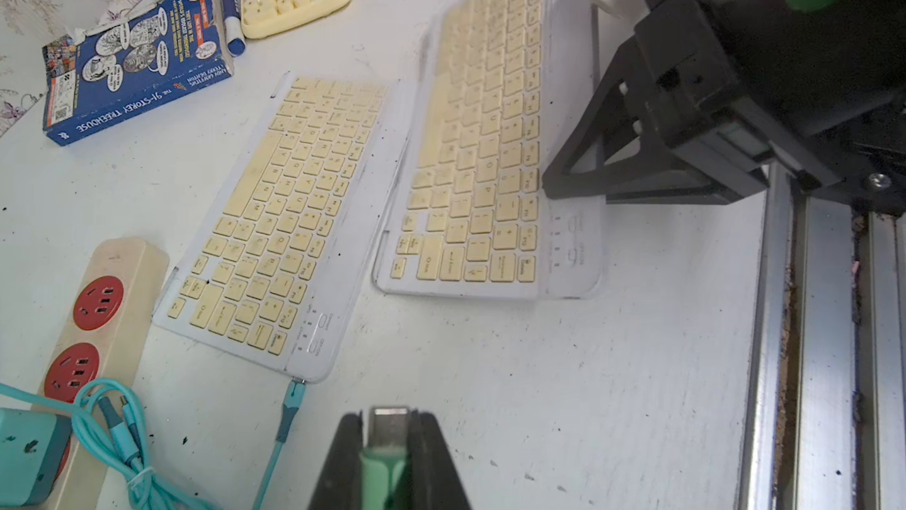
If you covered the right half of this photo with your hand, would most of the plug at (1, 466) still be visible?
yes
Photographed from the same distance, which would take up more pixels in the image, the plug or the wireless keyboard at (261, 290)?
the wireless keyboard
Suppose the plug exactly fills one box and the wireless keyboard at (261, 290) exactly fills another. Which box holds the plug, the bigger box or the smaller box?
the smaller box
If I flick the plug sideways toward whichever left-or-right border of the image is closest, does it go left or right?
left
To put the wireless keyboard at (261, 290) dead centre, is aiming the camera a bit more to the left the correct fix?
yes
